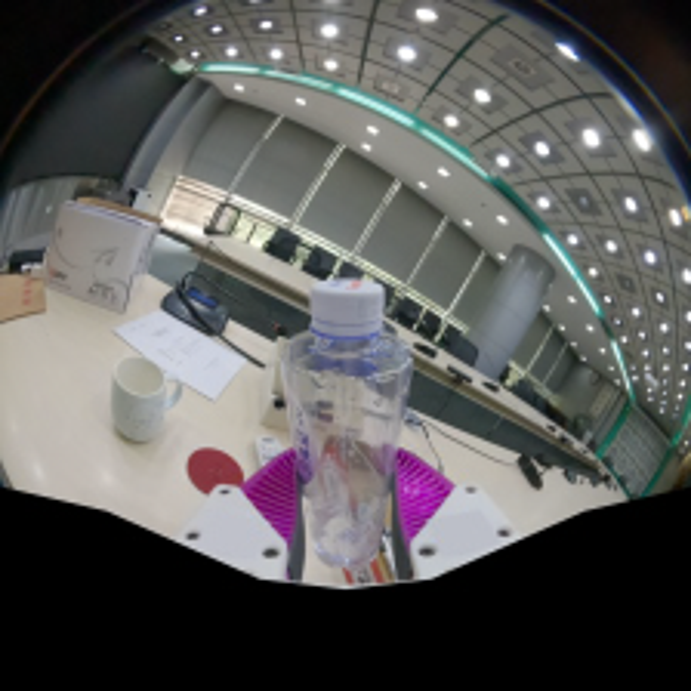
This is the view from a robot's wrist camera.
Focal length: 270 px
Tell me which of the spot at pixel x=538, y=211 and the red round coaster is more distant from the lens.
The spot at pixel x=538, y=211
From the camera, how far is the white mug?
~0.25 m
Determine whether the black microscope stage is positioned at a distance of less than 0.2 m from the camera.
I don't see the black microscope stage anywhere in the frame.
